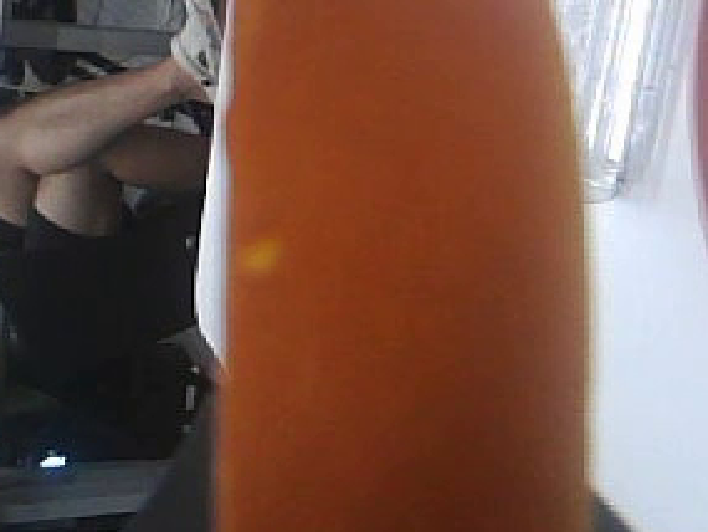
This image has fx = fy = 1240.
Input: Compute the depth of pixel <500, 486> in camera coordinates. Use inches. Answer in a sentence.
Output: The distance between the lens and pixel <500, 486> is 2.6 in.
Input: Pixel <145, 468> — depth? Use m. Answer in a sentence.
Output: Pixel <145, 468> appears at a camera distance of 2.981 m.
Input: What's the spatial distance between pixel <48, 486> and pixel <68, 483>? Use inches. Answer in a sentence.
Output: The Euclidean distance from pixel <48, 486> to pixel <68, 483> measures 1.9 in.
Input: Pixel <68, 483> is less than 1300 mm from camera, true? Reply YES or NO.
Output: NO.
